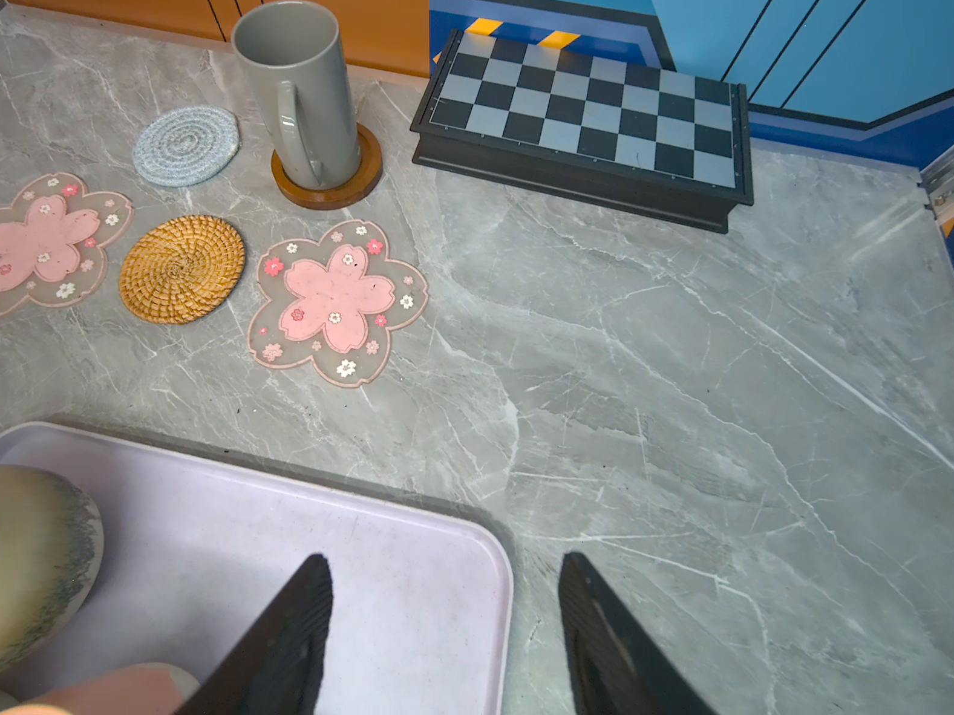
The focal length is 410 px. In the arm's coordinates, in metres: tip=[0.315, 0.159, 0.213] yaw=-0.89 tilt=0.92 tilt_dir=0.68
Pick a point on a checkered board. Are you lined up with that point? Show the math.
Checkered board: at (634, 116)
Where the gripper would land if lowered vertically: (448, 566)
Error right in the image ≈ 0.182 m
Error up in the image ≈ 0.370 m
Image right, in the arm's axes = (cos(yaw), sin(yaw)) = (cos(-0.89), sin(-0.89)) = (0.629, -0.777)
Image up, in the arm's axes = (-sin(yaw), cos(yaw)) = (0.777, 0.629)
Move = error right * image right + error up * image up = 0.182 * (0.629, -0.777) + 0.370 * (0.777, 0.629) = (0.402, 0.091) m
Goal = tip + move = (0.315, 0.159) + (0.402, 0.091) = (0.717, 0.250) m
Distance to move = sqrt(0.402^2 + 0.091^2) = 0.412 m
Lined up (within 0.02 m)? 0.412 >= 0.02, so no
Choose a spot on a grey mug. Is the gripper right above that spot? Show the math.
Grey mug: at (287, 38)
Where the gripper would land if lowered vertically: (448, 566)
Error right in the image ≈ -0.135 m
Error up in the image ≈ 0.362 m
Image right, in the arm's axes = (cos(yaw), sin(yaw)) = (cos(-0.89), sin(-0.89)) = (0.629, -0.777)
Image up, in the arm's axes = (-sin(yaw), cos(yaw)) = (0.777, 0.629)
Move = error right * image right + error up * image up = -0.135 * (0.629, -0.777) + 0.362 * (0.777, 0.629) = (0.196, 0.333) m
Goal = tip + move = (0.315, 0.159) + (0.196, 0.333) = (0.511, 0.492) m
Distance to move = sqrt(0.196^2 + 0.333^2) = 0.386 m
Lined up (within 0.02 m)? 0.386 >= 0.02, so no
